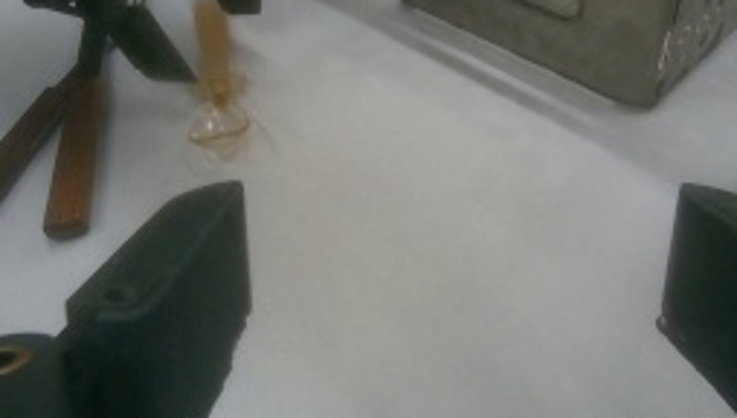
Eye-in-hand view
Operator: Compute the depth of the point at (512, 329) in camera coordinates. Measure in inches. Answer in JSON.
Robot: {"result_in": 7.9}
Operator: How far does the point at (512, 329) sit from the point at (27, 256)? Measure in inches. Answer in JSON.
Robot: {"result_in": 7.4}
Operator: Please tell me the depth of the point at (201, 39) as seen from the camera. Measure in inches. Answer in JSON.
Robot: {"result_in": 12.9}
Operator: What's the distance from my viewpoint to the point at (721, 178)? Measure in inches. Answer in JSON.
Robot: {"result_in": 8.9}
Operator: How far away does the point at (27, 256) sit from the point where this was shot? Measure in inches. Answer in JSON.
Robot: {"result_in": 10.0}
